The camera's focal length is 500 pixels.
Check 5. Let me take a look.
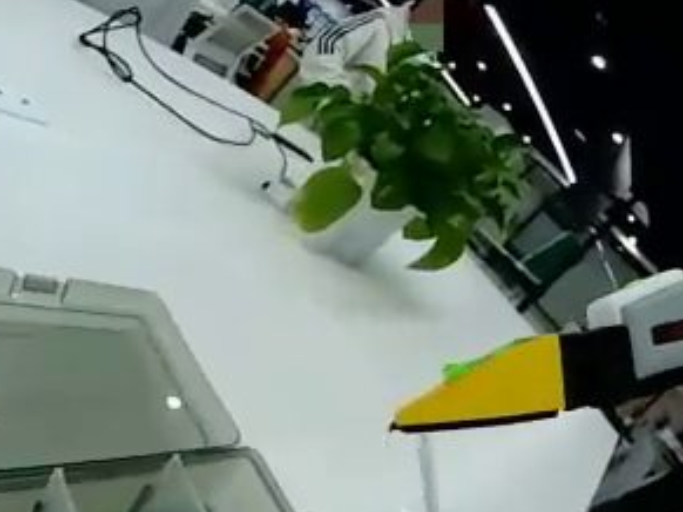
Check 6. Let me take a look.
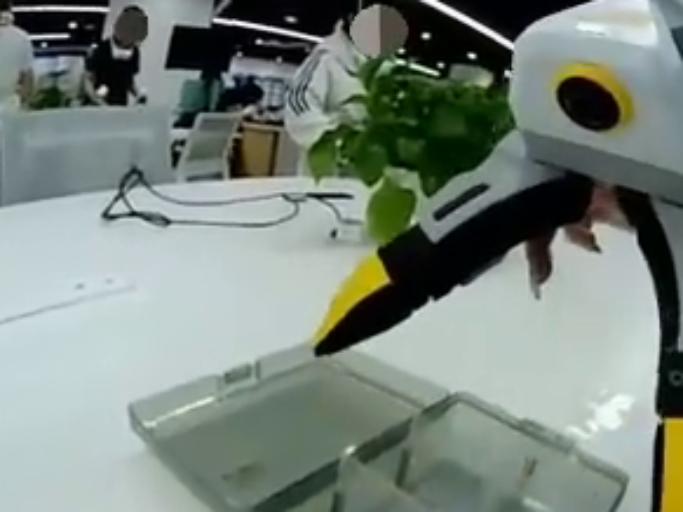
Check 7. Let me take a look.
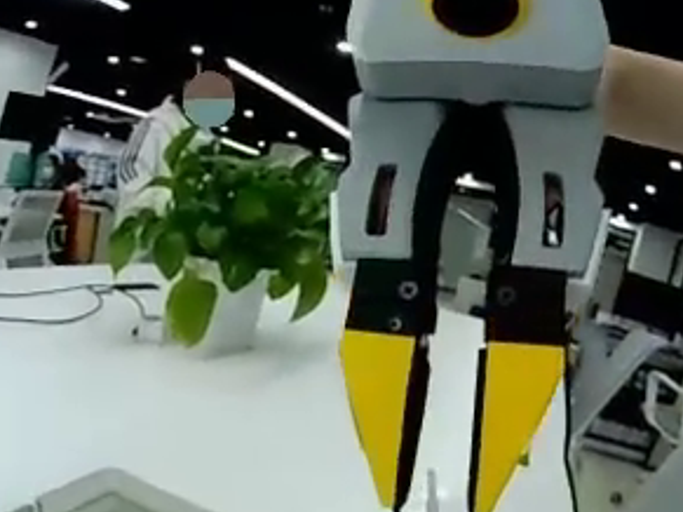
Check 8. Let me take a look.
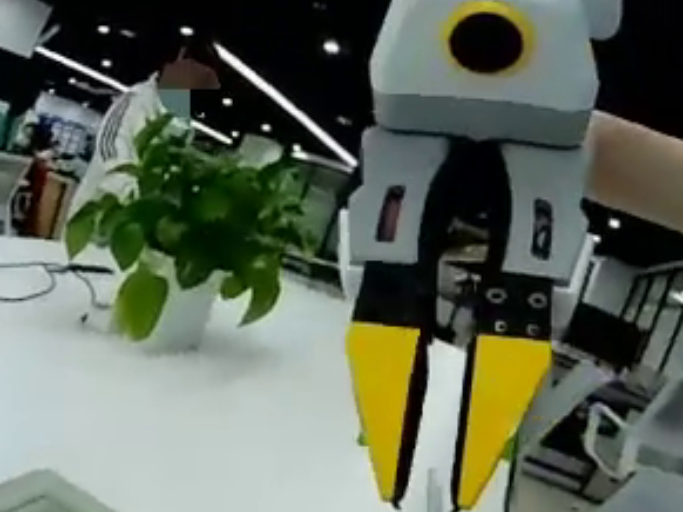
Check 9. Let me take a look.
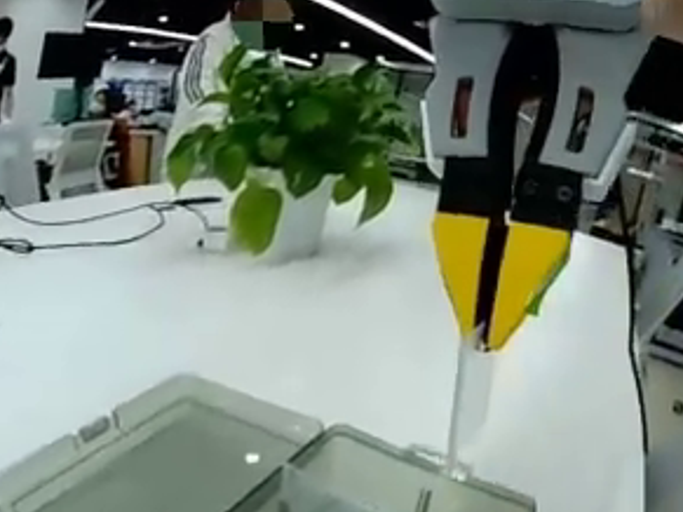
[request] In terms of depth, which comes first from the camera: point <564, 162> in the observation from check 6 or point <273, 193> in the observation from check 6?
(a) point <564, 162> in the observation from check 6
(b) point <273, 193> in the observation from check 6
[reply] (a)
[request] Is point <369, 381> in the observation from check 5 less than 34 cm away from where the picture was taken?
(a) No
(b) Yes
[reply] (a)
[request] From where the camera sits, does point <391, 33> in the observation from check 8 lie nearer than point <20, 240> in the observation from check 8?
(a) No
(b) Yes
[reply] (b)
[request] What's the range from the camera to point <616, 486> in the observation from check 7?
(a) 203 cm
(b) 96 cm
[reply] (a)
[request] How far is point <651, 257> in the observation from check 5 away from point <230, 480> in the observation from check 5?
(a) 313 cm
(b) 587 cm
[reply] (b)
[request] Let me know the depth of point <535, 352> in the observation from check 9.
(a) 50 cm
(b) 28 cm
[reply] (a)
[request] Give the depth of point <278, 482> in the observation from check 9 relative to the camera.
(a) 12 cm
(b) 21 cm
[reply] (b)
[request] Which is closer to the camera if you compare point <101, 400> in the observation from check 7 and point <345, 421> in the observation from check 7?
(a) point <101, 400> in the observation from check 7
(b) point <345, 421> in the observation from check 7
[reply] (a)
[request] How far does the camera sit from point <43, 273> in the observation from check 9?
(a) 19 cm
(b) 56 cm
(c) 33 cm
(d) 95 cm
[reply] (b)
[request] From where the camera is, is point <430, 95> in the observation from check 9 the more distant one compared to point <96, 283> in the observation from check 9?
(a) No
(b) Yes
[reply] (a)
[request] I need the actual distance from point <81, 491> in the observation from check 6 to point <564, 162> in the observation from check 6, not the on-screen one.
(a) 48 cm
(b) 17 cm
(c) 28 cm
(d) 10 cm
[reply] (c)
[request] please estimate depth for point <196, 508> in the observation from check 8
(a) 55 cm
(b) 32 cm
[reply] (b)
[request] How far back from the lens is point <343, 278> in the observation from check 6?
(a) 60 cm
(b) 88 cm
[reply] (a)
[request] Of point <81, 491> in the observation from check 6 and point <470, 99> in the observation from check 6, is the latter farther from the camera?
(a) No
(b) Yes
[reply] (b)
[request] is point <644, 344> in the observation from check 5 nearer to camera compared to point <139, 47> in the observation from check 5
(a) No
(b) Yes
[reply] (b)
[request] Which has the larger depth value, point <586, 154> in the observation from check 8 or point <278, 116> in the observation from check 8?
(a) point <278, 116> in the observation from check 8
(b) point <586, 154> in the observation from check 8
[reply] (a)
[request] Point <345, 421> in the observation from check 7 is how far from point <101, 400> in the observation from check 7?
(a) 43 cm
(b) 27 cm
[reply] (b)
